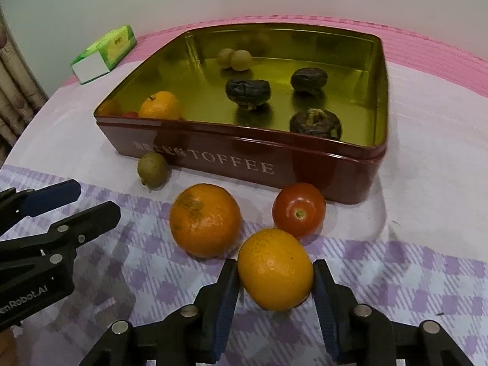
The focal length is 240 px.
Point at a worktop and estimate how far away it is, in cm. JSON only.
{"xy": [450, 290], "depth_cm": 11.3}
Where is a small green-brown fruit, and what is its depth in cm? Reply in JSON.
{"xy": [153, 169], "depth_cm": 15.6}
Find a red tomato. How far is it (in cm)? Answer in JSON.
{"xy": [299, 210], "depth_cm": 12.4}
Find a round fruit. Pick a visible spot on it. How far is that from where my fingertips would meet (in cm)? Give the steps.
Where the fingertips would meet: pixel (276, 270), depth ~ 12.9 cm
Round fruit: pixel (275, 269), depth ~ 10.2 cm
Ahead = object depth - fingertip depth = 10.2 - 12.9 = -2.7 cm
Right of the fingertips ~ -0.1 cm
Down from the fingertips ~ -0.8 cm
Distance = sqrt(ahead**2 + right**2 + down**2) = sqrt((-2.7)**2 + (-0.1)**2 + (-0.8)**2) = 2.8 cm
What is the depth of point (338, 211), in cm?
14.7
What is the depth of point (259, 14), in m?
0.349
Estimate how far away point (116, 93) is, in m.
0.176
